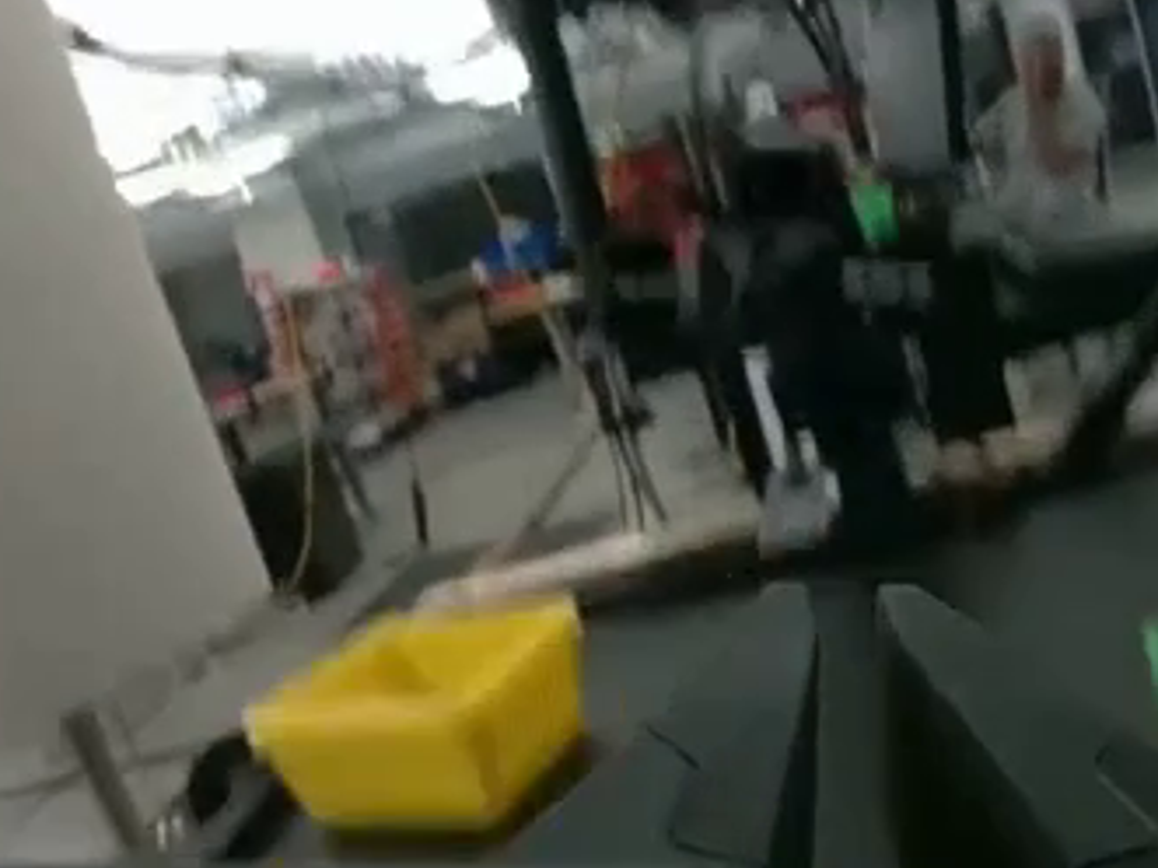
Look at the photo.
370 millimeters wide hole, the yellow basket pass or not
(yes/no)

Yes

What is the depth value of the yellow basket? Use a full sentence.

The distance between the lens and the yellow basket is 547 millimeters.

